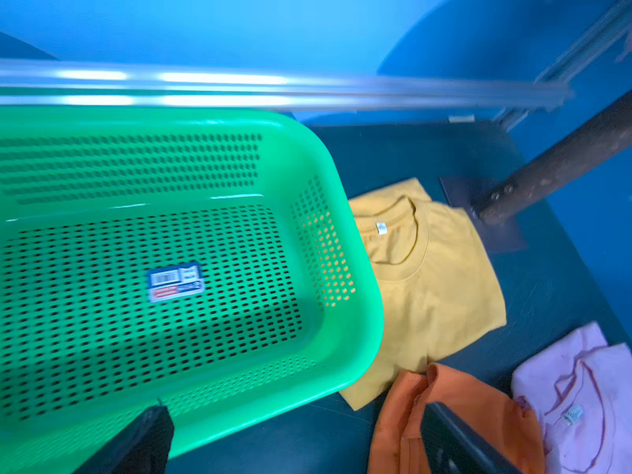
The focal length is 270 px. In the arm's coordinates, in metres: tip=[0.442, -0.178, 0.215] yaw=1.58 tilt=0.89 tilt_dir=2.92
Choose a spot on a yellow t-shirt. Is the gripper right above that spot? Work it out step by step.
Yellow t-shirt: pixel (443, 301)
Going straight down, the gripper lands at: (250, 376)
Offset right in the image ≈ 0.256 m
Offset up in the image ≈ 0.081 m
Image right, in the arm's axes = (cos(yaw), sin(yaw)) = (cos(1.58), sin(1.58)) = (-0.009, 1.000)
Image up, in the arm's axes = (-sin(yaw), cos(yaw)) = (-1.000, -0.009)
Move = offset right * image right + offset up * image up = 0.256 * (-0.009, 1.000) + 0.081 * (-1.000, -0.009) = (-0.083, 0.255) m
Target = tip + move = (0.442, -0.178) + (-0.083, 0.255) = (0.359, 0.077) m
Length of the move = sqrt((-0.083)^2 + 0.255^2) = 0.268 m
Lined up (within 0.02 m)? 0.268 >= 0.02, so no
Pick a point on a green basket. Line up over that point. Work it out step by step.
Green basket: pixel (74, 200)
Going straight down, the gripper lands at: (250, 376)
Offset right in the image ≈ -0.187 m
Offset up in the image ≈ 0.157 m
Image right, in the arm's axes = (cos(yaw), sin(yaw)) = (cos(1.58), sin(1.58)) = (-0.009, 1.000)
Image up, in the arm's axes = (-sin(yaw), cos(yaw)) = (-1.000, -0.009)
Move = offset right * image right + offset up * image up = -0.187 * (-0.009, 1.000) + 0.157 * (-1.000, -0.009) = (-0.155, -0.188) m
Target = tip + move = (0.442, -0.178) + (-0.155, -0.188) = (0.287, -0.366) m
Length of the move = sqrt((-0.155)^2 + (-0.188)^2) = 0.244 m
Lined up already (within 0.02 m)? 0.244 >= 0.02, so no
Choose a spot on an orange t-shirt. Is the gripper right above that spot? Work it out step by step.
Orange t-shirt: pixel (504, 423)
Going straight down, the gripper lands at: (250, 376)
Offset right in the image ≈ 0.295 m
Offset up in the image ≈ -0.052 m
Image right, in the arm's axes = (cos(yaw), sin(yaw)) = (cos(1.58), sin(1.58)) = (-0.009, 1.000)
Image up, in the arm's axes = (-sin(yaw), cos(yaw)) = (-1.000, -0.009)
Move = offset right * image right + offset up * image up = 0.295 * (-0.009, 1.000) + (-0.052) * (-1.000, -0.009) = (0.049, 0.295) m
Target = tip + move = (0.442, -0.178) + (0.049, 0.295) = (0.491, 0.117) m
Length of the move = sqrt(0.049^2 + 0.295^2) = 0.299 m
Lined up (within 0.02 m)? 0.299 >= 0.02, so no
